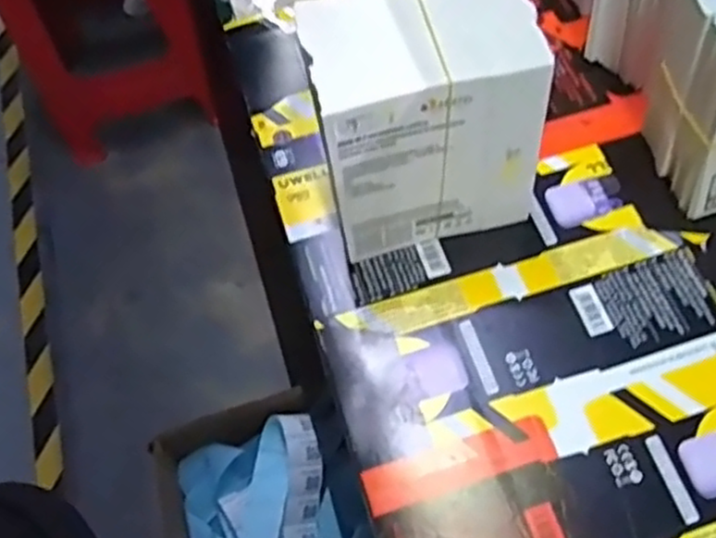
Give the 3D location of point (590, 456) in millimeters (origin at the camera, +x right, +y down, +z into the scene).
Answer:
(120, 97, 364)

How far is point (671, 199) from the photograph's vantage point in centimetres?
44.5

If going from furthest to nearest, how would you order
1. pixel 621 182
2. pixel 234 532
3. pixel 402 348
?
pixel 234 532 > pixel 621 182 > pixel 402 348

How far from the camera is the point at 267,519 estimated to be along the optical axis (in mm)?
762

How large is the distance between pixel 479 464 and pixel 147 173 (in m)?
1.262

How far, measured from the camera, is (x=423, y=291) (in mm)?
429

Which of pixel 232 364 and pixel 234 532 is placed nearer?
pixel 234 532

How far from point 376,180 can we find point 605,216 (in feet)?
0.503

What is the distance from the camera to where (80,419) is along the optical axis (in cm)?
128.4

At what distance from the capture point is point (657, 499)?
34.9 cm

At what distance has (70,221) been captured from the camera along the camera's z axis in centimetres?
150.4

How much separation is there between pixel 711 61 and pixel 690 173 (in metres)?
0.071

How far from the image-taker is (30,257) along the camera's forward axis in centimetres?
145.8

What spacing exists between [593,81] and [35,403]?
3.705 feet

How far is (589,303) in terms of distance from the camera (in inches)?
16.23

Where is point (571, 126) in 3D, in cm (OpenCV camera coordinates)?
(14.1, -9.3, 48.3)

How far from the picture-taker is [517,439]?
1.235 ft

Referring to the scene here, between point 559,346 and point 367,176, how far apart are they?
141 millimetres

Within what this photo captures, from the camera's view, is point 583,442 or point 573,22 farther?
point 573,22

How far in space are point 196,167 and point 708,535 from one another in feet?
4.168

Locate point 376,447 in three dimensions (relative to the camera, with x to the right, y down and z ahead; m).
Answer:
(0.010, 0.094, 0.382)

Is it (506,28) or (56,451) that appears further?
(56,451)

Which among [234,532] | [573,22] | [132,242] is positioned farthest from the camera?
[132,242]
